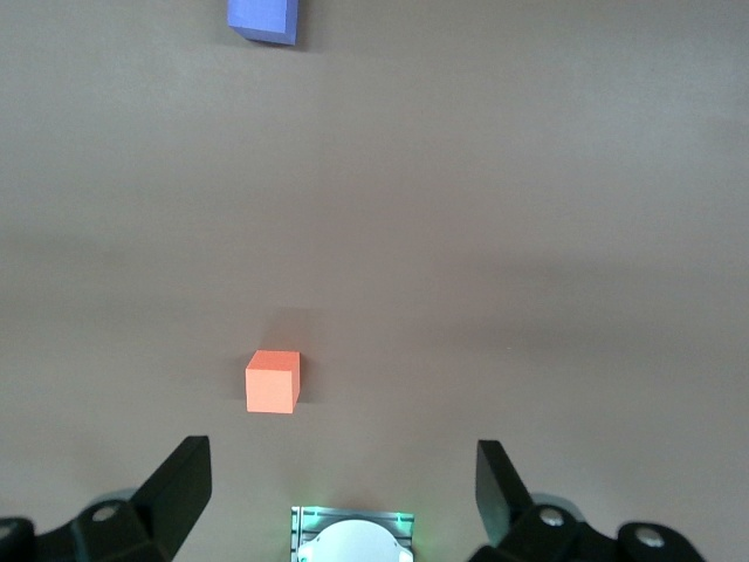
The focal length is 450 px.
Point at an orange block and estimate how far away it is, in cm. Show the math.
Position in the image: (272, 382)
Endpoints: (272, 350), (272, 412)
Apparent size = 412 − 350 = 62 px
Real size ≈ 8.3 cm
Depth = focal length × real size / apparent size = 450 × 8.3 / 62 = 60.2 cm
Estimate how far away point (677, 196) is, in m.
0.573
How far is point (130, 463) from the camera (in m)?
0.692
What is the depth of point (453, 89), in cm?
53.6
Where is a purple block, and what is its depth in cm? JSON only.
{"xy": [265, 18], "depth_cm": 46.0}
